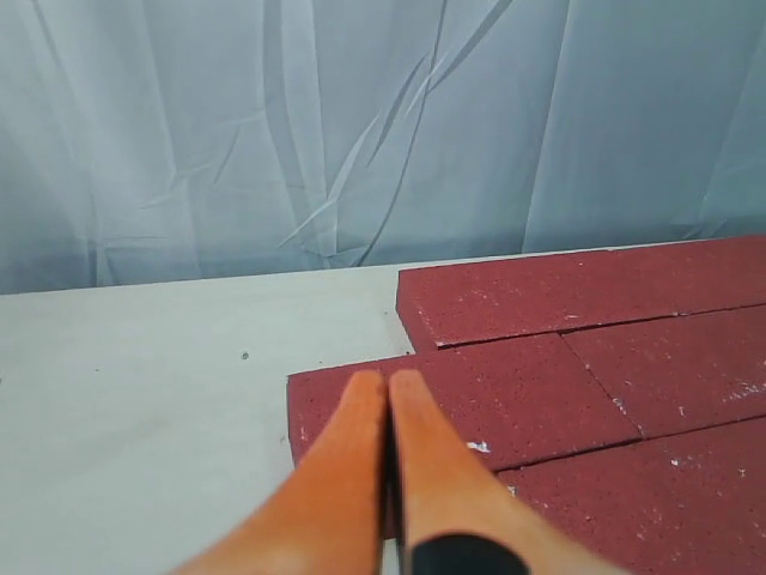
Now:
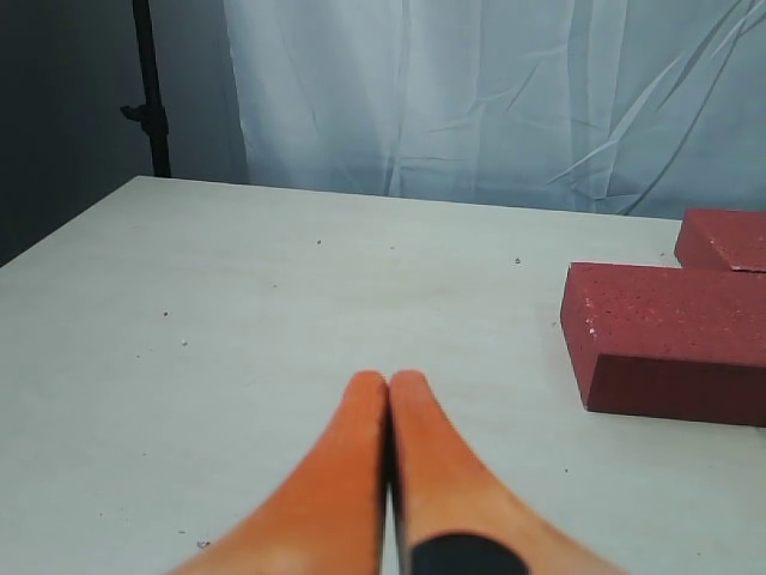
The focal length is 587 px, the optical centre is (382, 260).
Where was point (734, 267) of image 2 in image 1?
[438, 343]
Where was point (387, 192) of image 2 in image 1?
[94, 280]
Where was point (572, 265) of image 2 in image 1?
[289, 379]
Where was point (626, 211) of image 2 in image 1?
[358, 262]
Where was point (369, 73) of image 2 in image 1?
[37, 152]
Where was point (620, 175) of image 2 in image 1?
[345, 231]
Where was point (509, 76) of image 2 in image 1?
[210, 145]
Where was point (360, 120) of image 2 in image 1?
[39, 205]
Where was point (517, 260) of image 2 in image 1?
[245, 355]
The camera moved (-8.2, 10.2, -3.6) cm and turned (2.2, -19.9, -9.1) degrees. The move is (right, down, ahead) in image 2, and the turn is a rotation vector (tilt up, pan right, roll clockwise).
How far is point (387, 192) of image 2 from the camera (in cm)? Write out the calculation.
Same point in image 1: (94, 280)
Lens distortion: small
With the camera's turn undone = (94, 280) rotated by (-2.2, 19.9, 9.1) degrees = (316, 274)
Disparity in y = 274 - 192 = 82 px
Pixels from centre = 274 - 260 = 14 px
Depth = (focal length * move down - pixels from centre * move ahead) / disparity = (587 * 10.2 - 14 * (-3.6)) / 82 = (5987.4 - (-50.4)) / 82 = 6037.8 / 82 = 73.6 cm
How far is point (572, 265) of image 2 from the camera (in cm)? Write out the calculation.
Same point in image 1: (289, 379)
Lens distortion: small
With the camera's turn undone = (289, 379) rotated by (-2.2, 19.9, 9.1) degrees = (474, 403)
Disparity in y = 403 - 265 = 138 px
Pixels from centre = 403 - 260 = 143 px
Depth = (focal length * move down - pixels from centre * move ahead) / disparity = (587 * 10.2 - 143 * (-3.6)) / 138 = (5987.4 - (-514.8)) / 138 = 6502.2 / 138 = 47.1 cm
